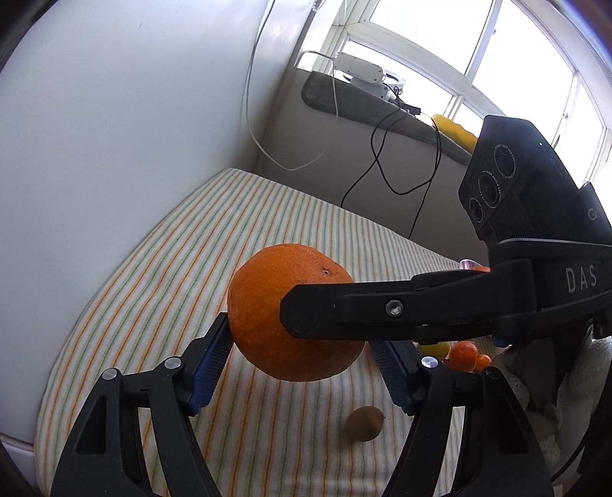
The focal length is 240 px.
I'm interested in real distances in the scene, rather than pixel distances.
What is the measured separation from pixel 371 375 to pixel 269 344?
0.12m

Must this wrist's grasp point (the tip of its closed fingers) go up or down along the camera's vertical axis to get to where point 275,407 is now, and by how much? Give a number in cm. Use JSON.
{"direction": "down", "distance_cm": 6.4}

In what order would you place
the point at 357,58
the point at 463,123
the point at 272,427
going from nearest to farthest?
the point at 272,427
the point at 357,58
the point at 463,123

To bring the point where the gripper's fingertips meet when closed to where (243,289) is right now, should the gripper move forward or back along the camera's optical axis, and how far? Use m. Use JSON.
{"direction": "back", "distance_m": 0.025}

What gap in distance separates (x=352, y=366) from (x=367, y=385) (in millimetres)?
21

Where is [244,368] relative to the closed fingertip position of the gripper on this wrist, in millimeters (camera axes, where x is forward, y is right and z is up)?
(10, -38, -42)

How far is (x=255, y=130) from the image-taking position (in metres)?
0.40

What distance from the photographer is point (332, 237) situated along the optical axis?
0.29 m

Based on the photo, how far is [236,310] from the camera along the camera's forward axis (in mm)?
102

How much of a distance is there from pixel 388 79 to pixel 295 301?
997mm

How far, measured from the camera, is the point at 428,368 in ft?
0.23

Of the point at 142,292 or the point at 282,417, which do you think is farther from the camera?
the point at 142,292

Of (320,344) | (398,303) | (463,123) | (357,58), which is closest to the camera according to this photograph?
(398,303)

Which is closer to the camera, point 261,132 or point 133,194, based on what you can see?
point 133,194

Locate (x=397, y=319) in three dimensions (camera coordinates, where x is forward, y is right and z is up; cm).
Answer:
(6.3, 2.8, -1.9)

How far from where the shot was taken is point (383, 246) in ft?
1.03

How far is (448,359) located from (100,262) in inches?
13.12

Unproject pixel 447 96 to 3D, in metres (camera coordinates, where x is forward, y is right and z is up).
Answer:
(0.887, 0.802, 0.866)

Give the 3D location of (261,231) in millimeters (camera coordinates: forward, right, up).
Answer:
(252, -44, 24)

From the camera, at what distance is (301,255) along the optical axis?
0.12 meters

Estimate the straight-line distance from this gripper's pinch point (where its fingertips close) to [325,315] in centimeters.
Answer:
5.4

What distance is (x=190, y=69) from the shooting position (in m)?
0.14

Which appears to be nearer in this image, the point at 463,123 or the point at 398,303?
the point at 398,303

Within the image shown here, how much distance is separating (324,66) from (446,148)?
1.115 feet

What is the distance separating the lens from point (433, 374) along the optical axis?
65mm

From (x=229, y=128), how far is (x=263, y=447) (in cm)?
35.1

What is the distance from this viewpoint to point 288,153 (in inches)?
19.56
